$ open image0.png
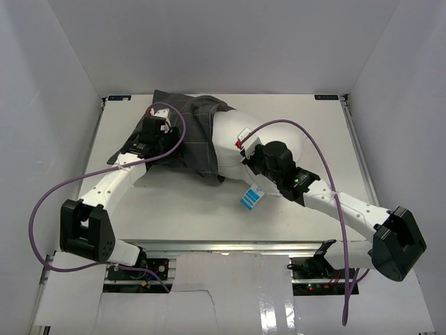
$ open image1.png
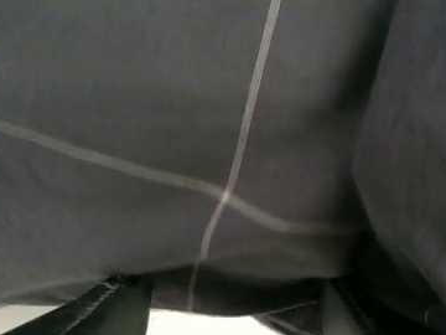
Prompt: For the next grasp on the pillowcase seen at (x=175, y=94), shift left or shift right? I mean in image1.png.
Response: left

